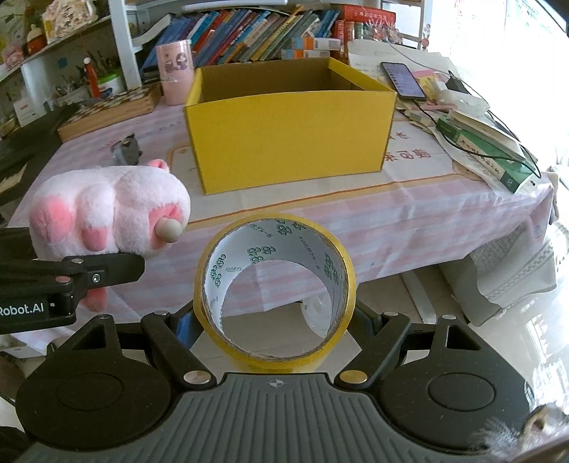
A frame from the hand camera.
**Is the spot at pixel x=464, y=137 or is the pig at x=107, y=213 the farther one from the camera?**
spot at pixel x=464, y=137

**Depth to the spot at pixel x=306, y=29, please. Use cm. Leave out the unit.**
64.8

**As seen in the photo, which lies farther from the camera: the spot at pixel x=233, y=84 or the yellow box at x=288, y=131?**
spot at pixel x=233, y=84

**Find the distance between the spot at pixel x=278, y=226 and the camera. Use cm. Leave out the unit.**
14.3

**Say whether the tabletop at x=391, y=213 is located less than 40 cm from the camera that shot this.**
yes

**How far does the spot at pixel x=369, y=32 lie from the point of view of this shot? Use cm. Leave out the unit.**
63.6

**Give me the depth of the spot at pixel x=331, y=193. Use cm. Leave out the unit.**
31.3

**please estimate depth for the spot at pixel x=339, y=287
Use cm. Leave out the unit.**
12.5

